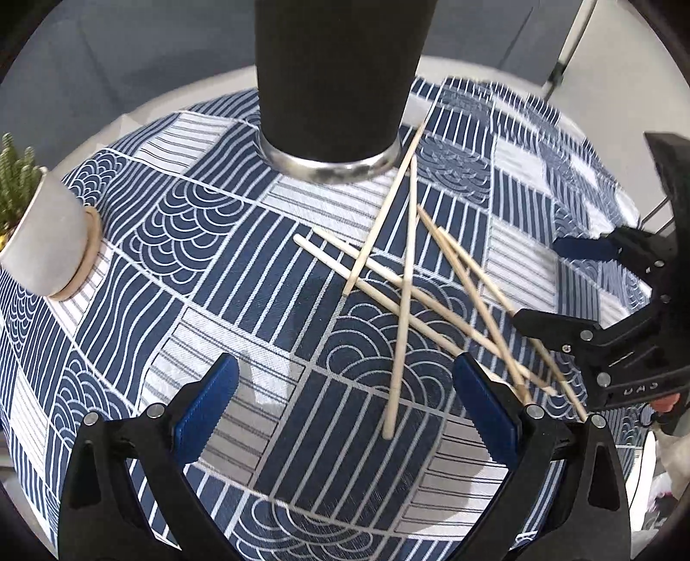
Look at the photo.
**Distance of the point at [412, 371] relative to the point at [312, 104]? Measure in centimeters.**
about 15.3 cm

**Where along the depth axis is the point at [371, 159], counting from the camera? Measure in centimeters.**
about 17.0 cm

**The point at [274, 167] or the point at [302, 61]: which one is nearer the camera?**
the point at [302, 61]

